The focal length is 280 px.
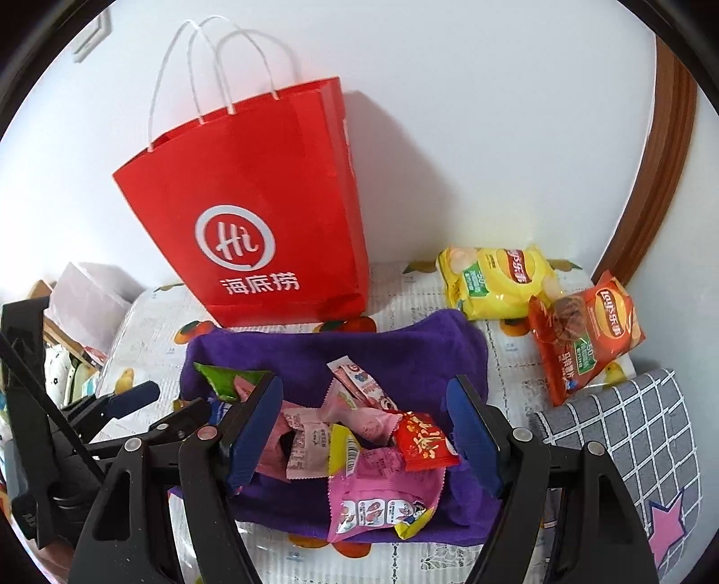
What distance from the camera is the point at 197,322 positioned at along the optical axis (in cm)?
39.0

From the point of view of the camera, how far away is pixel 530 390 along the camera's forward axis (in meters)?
0.264

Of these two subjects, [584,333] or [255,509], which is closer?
[255,509]

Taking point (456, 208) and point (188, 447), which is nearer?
point (188, 447)

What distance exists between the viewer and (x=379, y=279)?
403mm

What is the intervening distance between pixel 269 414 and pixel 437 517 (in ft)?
0.624

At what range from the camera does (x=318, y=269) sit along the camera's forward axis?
278 millimetres

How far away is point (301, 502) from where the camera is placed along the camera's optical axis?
215 mm

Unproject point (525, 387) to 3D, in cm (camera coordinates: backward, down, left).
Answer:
(-26.8, 9.2, -18.2)

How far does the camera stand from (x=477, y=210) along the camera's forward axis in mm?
347

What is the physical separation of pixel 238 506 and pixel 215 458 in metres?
0.211

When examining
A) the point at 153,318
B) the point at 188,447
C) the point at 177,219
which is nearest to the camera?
the point at 188,447

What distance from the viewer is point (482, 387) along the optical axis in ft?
0.841

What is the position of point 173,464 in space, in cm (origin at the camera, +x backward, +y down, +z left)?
(-6.1, 5.0, 6.1)

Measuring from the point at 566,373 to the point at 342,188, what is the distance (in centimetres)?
29.5

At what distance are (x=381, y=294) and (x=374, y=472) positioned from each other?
0.811 ft

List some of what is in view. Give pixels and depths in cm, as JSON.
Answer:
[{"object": "small red sachet", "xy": [423, 443], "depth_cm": 20.7}, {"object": "yellow chip bag", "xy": [499, 283], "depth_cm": 31.1}, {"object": "pink packets", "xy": [360, 454], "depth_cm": 20.1}, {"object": "red paper bag", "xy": [252, 225], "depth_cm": 22.8}]

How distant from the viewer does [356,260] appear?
11.12 inches
